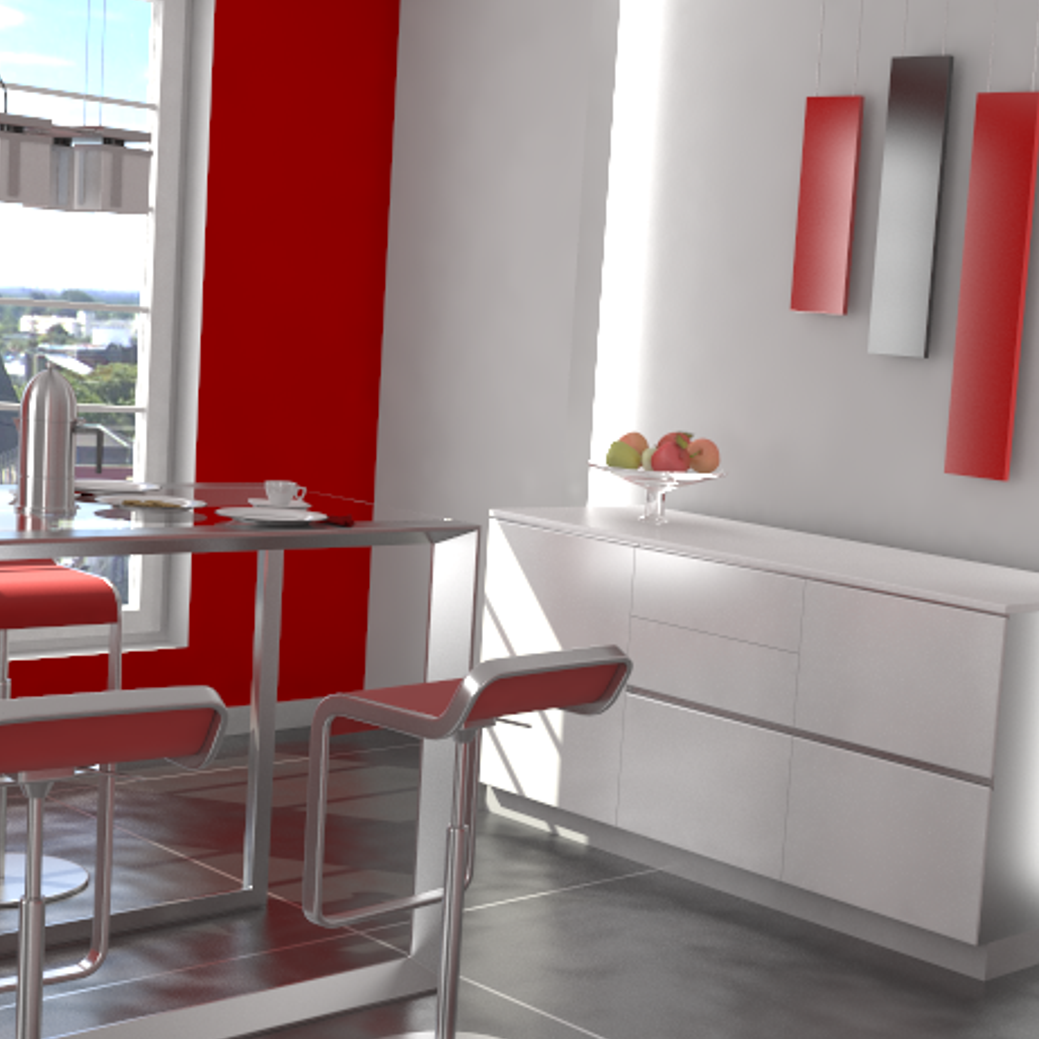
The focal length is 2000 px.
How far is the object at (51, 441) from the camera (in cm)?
384.6
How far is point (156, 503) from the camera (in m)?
3.994
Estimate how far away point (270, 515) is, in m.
3.941
